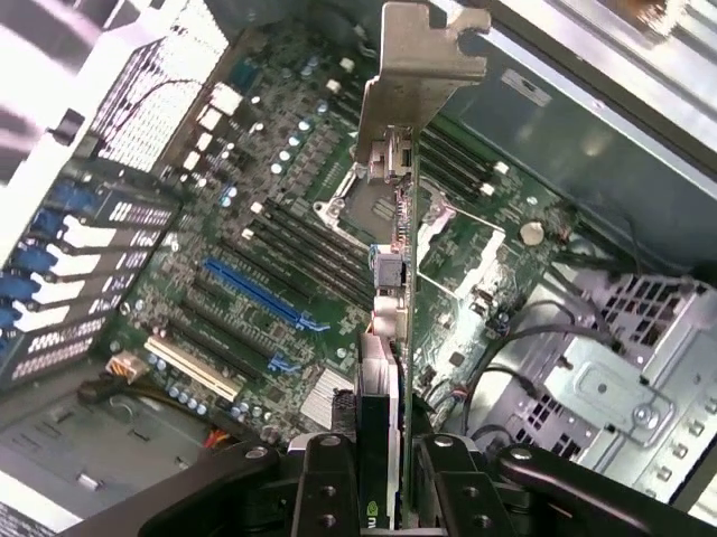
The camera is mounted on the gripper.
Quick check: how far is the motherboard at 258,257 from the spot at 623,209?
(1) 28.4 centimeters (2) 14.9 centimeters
1
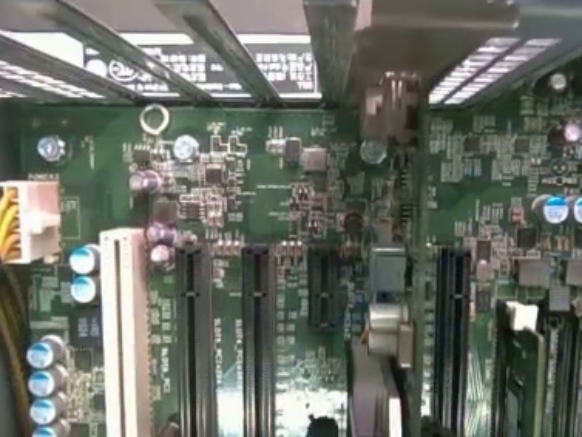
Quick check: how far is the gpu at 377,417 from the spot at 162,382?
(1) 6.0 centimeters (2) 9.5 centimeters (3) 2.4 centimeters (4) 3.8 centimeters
2
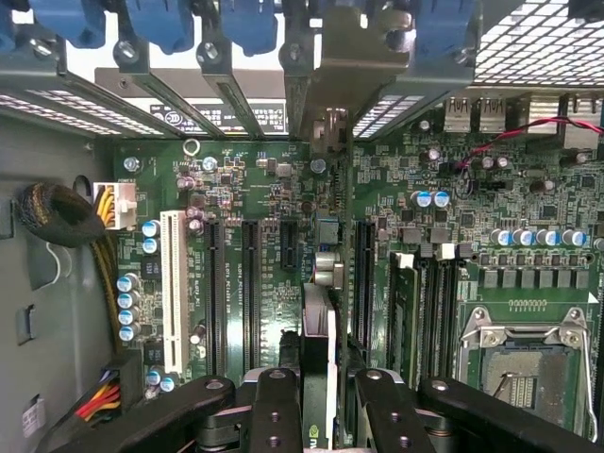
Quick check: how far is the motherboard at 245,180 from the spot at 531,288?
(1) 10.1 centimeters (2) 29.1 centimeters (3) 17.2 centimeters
3
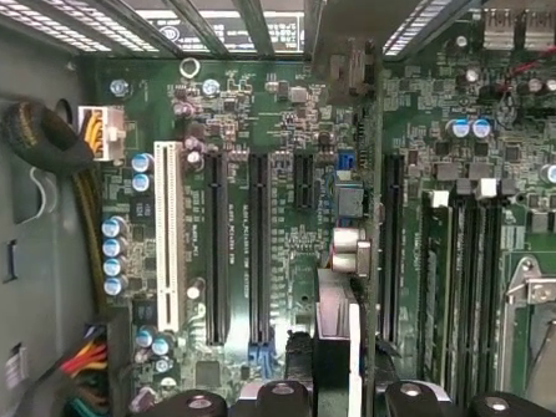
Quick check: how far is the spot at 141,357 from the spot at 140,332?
1.1 centimeters
